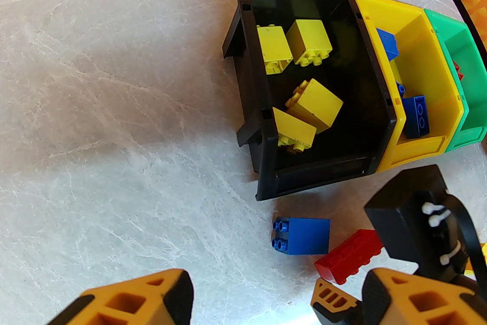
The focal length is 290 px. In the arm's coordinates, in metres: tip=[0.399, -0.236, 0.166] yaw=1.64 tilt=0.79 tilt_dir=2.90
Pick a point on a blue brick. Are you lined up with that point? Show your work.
Blue brick: pixel (389, 40)
Spot straight below the gripper: (202, 237)
Error right in the image: about 0.200 m
Error up in the image: about 0.217 m
Image right, in the arm's axes = (cos(yaw), sin(yaw)) = (cos(1.64), sin(1.64)) = (-0.069, 0.998)
Image up, in the arm's axes = (-sin(yaw), cos(yaw)) = (-0.998, -0.069)
Move = error right * image right + error up * image up = 0.200 * (-0.069, 0.998) + 0.217 * (-0.998, -0.069) = (-0.230, 0.185) m
New position = tip + move = (0.399, -0.236) + (-0.230, 0.185) = (0.169, -0.051) m
Length of the move = sqrt((-0.230)^2 + 0.185^2) = 0.295 m
Lined up (within 0.02 m)? 0.295 >= 0.02, so no
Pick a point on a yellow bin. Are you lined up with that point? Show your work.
Yellow bin: pixel (419, 67)
Spot straight below the gripper: (202, 237)
Error right in the image: about 0.241 m
Error up in the image: about 0.186 m
Image right, in the arm's axes = (cos(yaw), sin(yaw)) = (cos(1.64), sin(1.64)) = (-0.069, 0.998)
Image up, in the arm's axes = (-sin(yaw), cos(yaw)) = (-0.998, -0.069)
Move = error right * image right + error up * image up = 0.241 * (-0.069, 0.998) + 0.186 * (-0.998, -0.069) = (-0.202, 0.228) m
New position = tip + move = (0.399, -0.236) + (-0.202, 0.228) = (0.197, -0.008) m
Length of the move = sqrt((-0.202)^2 + 0.228^2) = 0.305 m
Lined up (within 0.02 m)? 0.305 >= 0.02, so no
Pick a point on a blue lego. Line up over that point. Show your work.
Blue lego: pixel (297, 235)
Spot straight below the gripper: (202, 237)
Error right in the image: about 0.073 m
Error up in the image: about 0.003 m
Image right, in the arm's axes = (cos(yaw), sin(yaw)) = (cos(1.64), sin(1.64)) = (-0.069, 0.998)
Image up, in the arm's axes = (-sin(yaw), cos(yaw)) = (-0.998, -0.069)
Move = error right * image right + error up * image up = 0.073 * (-0.069, 0.998) + 0.003 * (-0.998, -0.069) = (-0.008, 0.073) m
New position = tip + move = (0.399, -0.236) + (-0.008, 0.073) = (0.391, -0.163) m
Length of the move = sqrt((-0.008)^2 + 0.073^2) = 0.073 m
Lined up before the move (within 0.02 m)? 0.073 >= 0.02, so no
